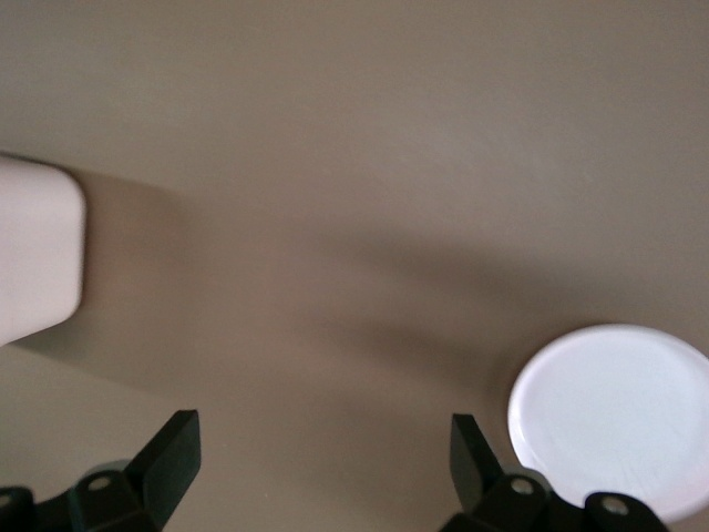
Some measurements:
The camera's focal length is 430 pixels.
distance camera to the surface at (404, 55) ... 40.0 centimetres
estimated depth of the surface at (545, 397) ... 40.9 centimetres
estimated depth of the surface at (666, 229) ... 36.6 centimetres
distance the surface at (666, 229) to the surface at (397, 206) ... 23.6 centimetres
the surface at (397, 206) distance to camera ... 42.3 centimetres
